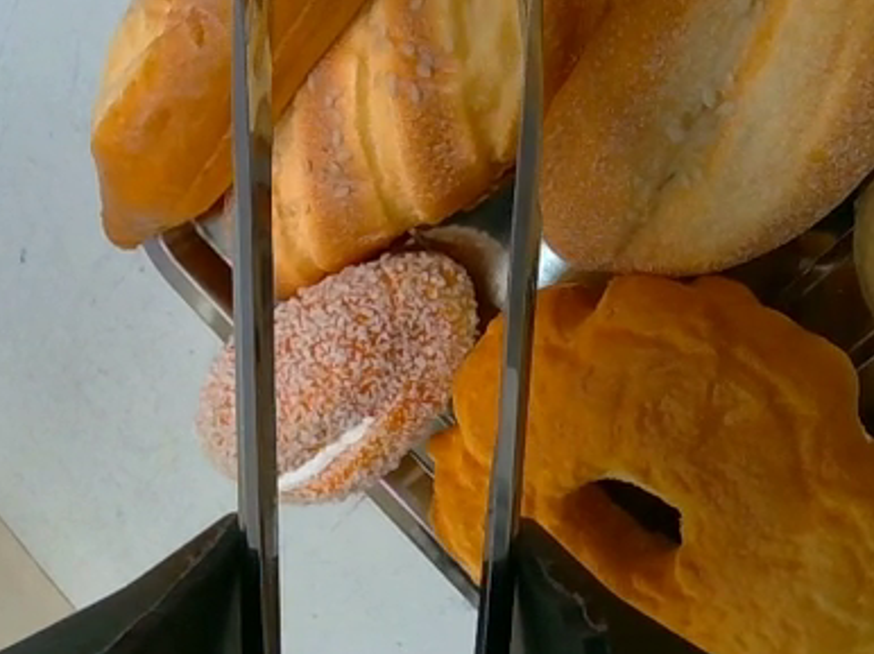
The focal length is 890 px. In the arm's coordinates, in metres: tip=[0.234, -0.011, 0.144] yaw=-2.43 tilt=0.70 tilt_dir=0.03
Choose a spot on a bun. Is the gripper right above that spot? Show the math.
Bun: pixel (161, 109)
Spot straight below the gripper: (592, 360)
Gap right in the image: about -0.121 m
Gap up in the image: about 0.051 m
Image right, in the arm's axes = (cos(yaw), sin(yaw)) = (cos(-2.43), sin(-2.43)) = (-0.757, -0.653)
Image up, in the arm's axes = (-sin(yaw), cos(yaw)) = (0.653, -0.757)
Move = gap right * image right + gap up * image up = -0.121 * (-0.757, -0.653) + 0.051 * (0.653, -0.757) = (0.125, 0.040) m
New position = tip + move = (0.234, -0.011) + (0.125, 0.040) = (0.359, 0.029) m
Length of the move = sqrt(0.125^2 + 0.040^2) = 0.131 m
Lined up (within 0.02 m)? 0.131 >= 0.02, so no
